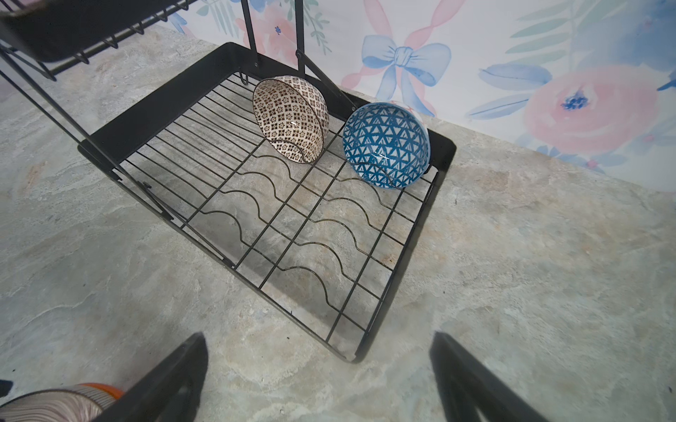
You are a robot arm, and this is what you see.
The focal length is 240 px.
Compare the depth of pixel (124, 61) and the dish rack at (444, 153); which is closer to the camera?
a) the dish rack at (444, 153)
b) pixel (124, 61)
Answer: a
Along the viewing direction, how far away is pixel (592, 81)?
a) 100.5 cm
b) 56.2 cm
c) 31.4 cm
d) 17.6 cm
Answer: c
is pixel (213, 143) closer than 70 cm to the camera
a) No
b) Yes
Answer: b
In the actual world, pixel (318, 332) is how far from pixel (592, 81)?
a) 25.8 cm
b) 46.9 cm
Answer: b
